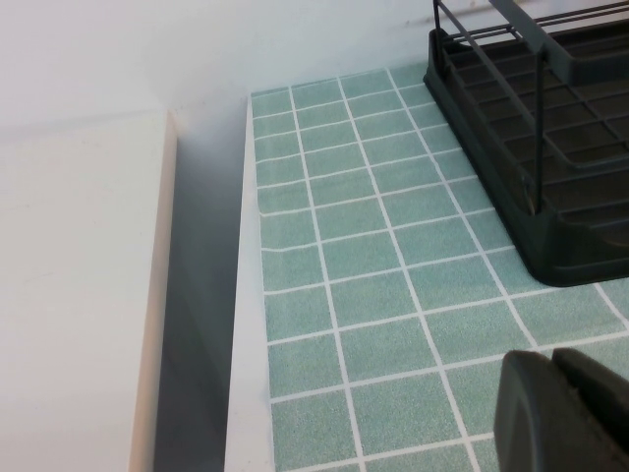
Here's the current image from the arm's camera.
### How distant is the point at (424, 163) from the point at (555, 244)? I need it in centimeters. Digits only.
15.4

### Say the depth of the point at (424, 163). I need it in centimeters. Digits only.
46.4

### Taking depth into account, what's the distance between the point at (128, 392) and the point at (277, 150)? I need it in centimeters. Digits only.
25.2

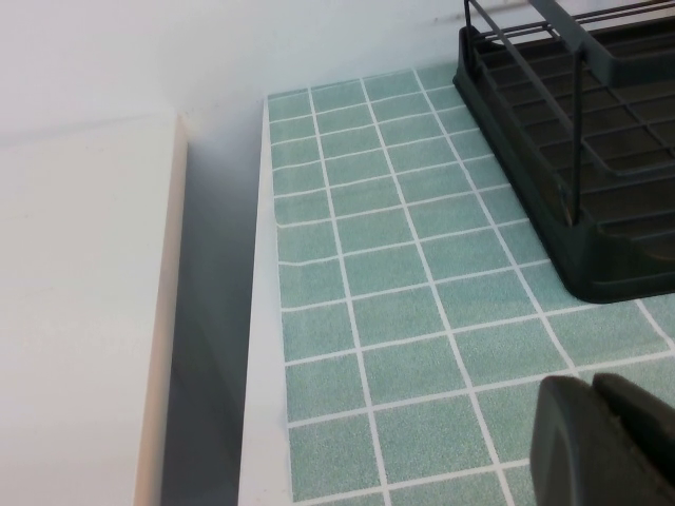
### How distant is the point at (16, 71) from the point at (138, 21)? I need it in centimeters. Digits only.
12.4

### Say the depth of the point at (16, 71). I need it in centimeters. Digits only.
58.5

### Taking depth into account, what's the distance between the point at (127, 77) and the point at (309, 26)? I need it in centimeters. Digits only.
17.5

